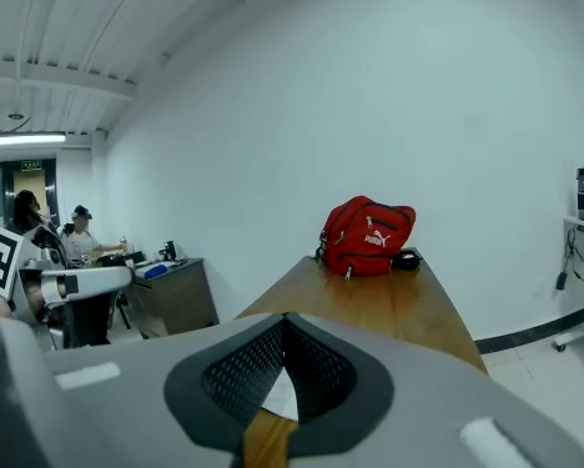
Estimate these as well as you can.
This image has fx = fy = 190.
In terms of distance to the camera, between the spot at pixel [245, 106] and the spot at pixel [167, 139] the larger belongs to the spot at pixel [167, 139].
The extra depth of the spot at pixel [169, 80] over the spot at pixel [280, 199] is 0.20m.
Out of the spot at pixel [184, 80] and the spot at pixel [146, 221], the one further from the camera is the spot at pixel [146, 221].
